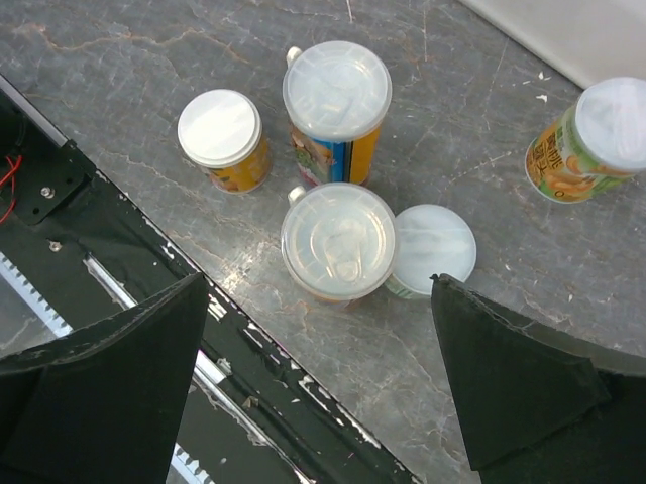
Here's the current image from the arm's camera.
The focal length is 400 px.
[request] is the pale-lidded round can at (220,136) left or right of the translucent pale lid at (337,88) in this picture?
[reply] left
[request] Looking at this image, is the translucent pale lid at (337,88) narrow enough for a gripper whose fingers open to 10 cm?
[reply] Yes
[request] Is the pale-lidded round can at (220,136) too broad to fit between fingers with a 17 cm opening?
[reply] No
